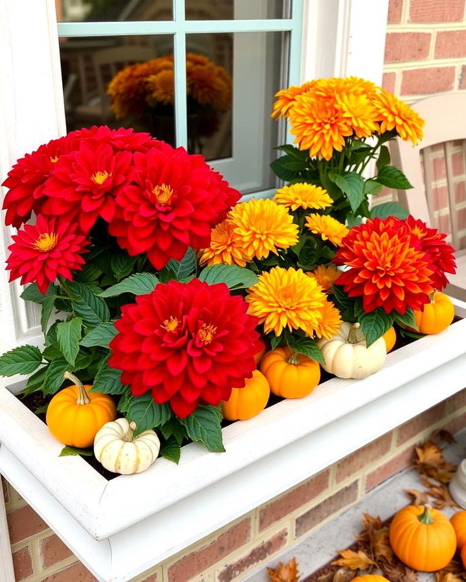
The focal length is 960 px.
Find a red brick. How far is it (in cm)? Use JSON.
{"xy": [292, 500], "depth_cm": 200.2}
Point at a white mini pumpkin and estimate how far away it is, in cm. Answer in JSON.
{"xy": [352, 353], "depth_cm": 141.0}
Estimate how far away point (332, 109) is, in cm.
146.1
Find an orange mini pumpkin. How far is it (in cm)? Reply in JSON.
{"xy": [79, 414], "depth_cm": 126.2}
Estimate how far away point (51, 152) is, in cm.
132.3
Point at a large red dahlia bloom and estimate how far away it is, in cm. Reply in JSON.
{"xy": [185, 344], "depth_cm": 118.1}
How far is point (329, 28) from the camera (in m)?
1.750
